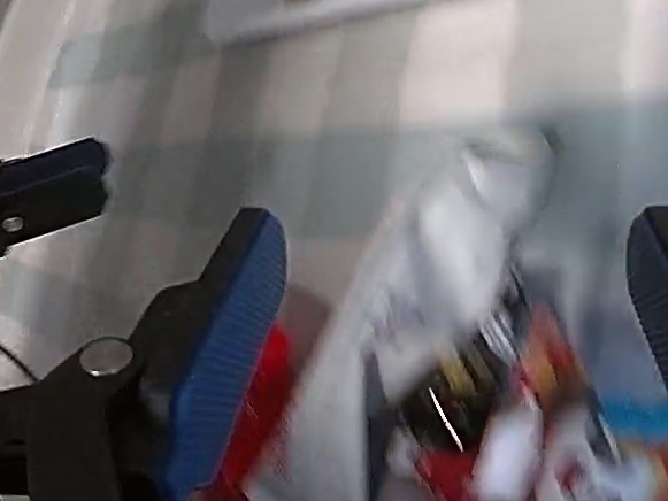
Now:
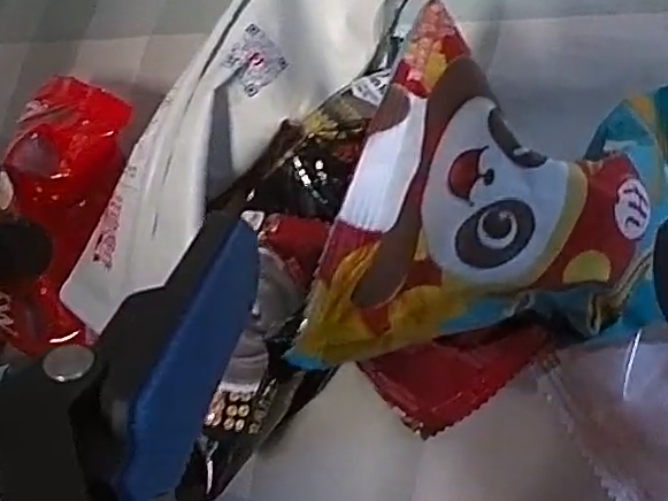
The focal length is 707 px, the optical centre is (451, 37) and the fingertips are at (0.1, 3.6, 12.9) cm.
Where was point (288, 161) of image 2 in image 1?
[429, 399]
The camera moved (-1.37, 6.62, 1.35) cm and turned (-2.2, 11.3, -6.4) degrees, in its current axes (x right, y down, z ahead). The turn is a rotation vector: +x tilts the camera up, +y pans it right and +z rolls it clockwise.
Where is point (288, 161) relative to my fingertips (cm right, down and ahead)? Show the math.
Match in image 1: (429, 399)
Lens distortion: too large to triangulate
Depth by eye ≈ 17.8 cm
Right of the camera = (x - centre x) · depth / focal length = (288 - 451) · 17.8 / 707 = -4.1 cm
Down from the camera = (y - centre y) · depth / focal length = (161 - 37) · 17.8 / 707 = 3.1 cm
From the fingertips = (right, down, depth) - fingertips = (-4.1, 3.1, 17.8) - (0.1, 3.6, 12.9) = (-4.2, -0.5, 4.9) cm
Would closing now pinch that exact spot? no
